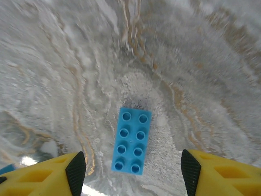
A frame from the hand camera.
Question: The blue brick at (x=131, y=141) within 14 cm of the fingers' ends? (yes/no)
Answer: yes

